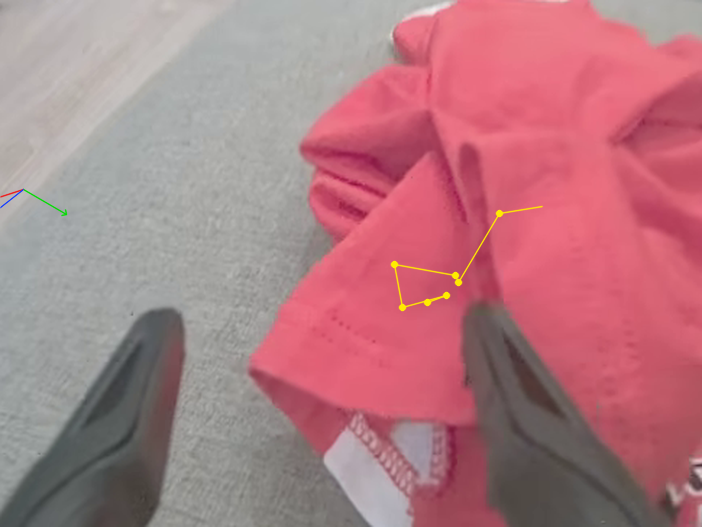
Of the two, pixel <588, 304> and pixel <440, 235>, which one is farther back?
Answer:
The farther one is pixel <440, 235>.
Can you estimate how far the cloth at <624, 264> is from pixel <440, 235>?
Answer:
Around 52 mm, point to point.
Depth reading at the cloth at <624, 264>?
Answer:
Around 113 mm.
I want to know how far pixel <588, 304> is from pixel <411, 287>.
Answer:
It's about 52 mm.
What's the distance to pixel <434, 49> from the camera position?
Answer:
Approximately 236 mm.
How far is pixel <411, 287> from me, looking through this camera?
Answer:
About 157 mm from the camera.
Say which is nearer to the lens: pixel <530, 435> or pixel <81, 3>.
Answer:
The closer one is pixel <530, 435>.
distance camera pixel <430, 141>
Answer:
That's 177 mm.
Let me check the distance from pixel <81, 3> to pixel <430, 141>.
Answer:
Approximately 974 mm.
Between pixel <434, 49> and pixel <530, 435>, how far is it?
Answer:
It's about 180 mm.
